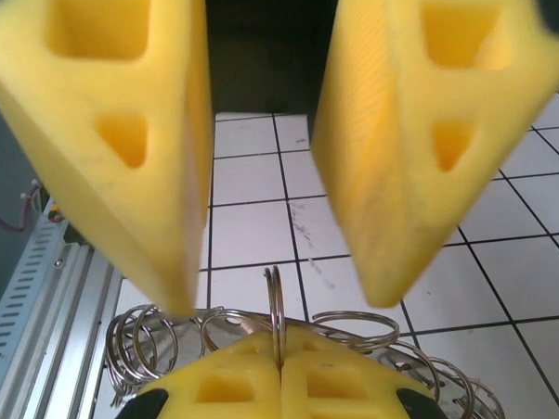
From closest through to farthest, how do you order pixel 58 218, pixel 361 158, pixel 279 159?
pixel 361 158 → pixel 58 218 → pixel 279 159

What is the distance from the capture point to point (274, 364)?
7.1cm

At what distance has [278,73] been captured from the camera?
0.106m

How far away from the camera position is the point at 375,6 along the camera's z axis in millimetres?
50

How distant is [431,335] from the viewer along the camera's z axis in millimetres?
354

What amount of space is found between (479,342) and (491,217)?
6.86 inches

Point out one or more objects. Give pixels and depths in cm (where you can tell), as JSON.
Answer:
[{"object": "tiled table", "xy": [254, 232], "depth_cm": 44.9}, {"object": "keyring", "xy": [275, 288]}]

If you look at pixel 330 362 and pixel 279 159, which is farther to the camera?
pixel 279 159

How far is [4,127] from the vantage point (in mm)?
618

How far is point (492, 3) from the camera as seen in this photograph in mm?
47

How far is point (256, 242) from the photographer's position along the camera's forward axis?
43.7 cm

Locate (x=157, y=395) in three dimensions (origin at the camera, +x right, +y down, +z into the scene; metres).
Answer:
(-0.021, 0.032, 0.061)

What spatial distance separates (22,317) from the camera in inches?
14.79

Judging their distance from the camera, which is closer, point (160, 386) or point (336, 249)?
point (160, 386)

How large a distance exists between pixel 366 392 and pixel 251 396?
0.021 meters

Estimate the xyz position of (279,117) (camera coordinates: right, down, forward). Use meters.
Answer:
(-0.001, -0.155, 0.618)

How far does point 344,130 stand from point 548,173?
0.567m

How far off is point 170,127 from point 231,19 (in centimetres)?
6.8
